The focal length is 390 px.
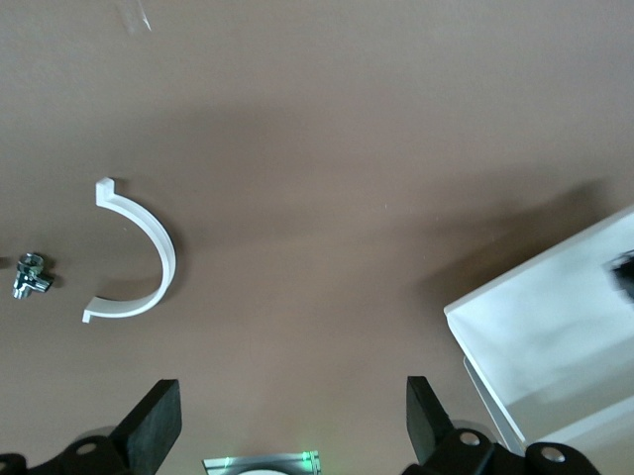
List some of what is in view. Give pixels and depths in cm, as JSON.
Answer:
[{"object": "white C-shaped clip", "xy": [168, 261], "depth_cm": 45.1}, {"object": "small metal fitting", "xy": [31, 277], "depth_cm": 45.6}]

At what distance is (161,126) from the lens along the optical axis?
1.310 ft

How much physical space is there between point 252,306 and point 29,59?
0.350 m

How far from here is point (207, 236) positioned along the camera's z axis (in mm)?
456

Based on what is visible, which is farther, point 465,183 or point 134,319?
point 134,319

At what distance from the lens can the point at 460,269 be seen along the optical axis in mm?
481

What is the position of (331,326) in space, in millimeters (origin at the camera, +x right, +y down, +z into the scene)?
(15, 113, 517)

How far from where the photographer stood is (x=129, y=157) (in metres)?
0.414

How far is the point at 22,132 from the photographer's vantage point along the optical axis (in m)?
0.400

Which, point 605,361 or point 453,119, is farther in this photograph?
point 605,361

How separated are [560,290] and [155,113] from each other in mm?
489

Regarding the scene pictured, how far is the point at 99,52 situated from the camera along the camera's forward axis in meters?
0.368

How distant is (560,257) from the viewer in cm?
42.0

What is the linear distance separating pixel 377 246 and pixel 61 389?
19.99 inches

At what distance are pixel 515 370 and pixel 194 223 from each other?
423 millimetres

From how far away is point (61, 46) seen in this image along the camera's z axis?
14.38 inches

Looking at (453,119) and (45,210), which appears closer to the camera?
(453,119)

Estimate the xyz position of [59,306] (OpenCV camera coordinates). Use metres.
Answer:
(-0.340, 0.084, 0.497)
